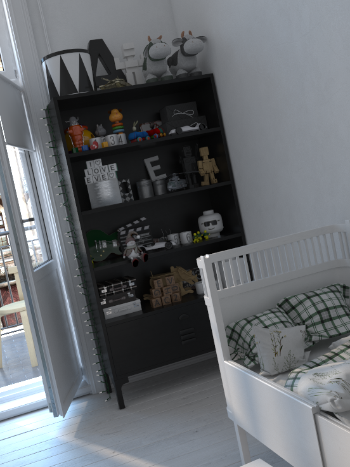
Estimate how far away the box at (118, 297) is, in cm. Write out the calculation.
Edge pixels: (100, 303), (135, 293)
True size ≈ 20.4 cm
Size in pixels = √((135 - 100)² + (303 - 293)²) = 36 px
Focal length ≈ 560 px
Distance = focal length × true size / size in pixels = 560 × 20.4 / 36 = 317.3 cm
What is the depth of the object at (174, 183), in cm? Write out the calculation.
Edge pixels: (152, 185), (195, 179)
True size ≈ 24.9 cm
Size in pixels = √((195 - 152)² + (185 - 179)²) = 43 px
Distance = focal length × true size / size in pixels = 560 × 24.9 / 43 = 324.3 cm
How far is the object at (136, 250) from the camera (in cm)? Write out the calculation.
Edge pixels: (129, 230), (144, 262)
True size ≈ 19.0 cm
Size in pixels = √((144 - 129)² + (262 - 230)²) = 35 px
Distance = focal length × true size / size in pixels = 560 × 19.0 / 35 = 304.0 cm
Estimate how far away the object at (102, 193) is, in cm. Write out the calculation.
Edge pixels: (89, 197), (120, 190)
True size ≈ 17.3 cm
Size in pixels = √((120 - 89)² + (197 - 190)²) = 32 px
Distance = focal length × true size / size in pixels = 560 × 17.3 / 32 = 302.8 cm
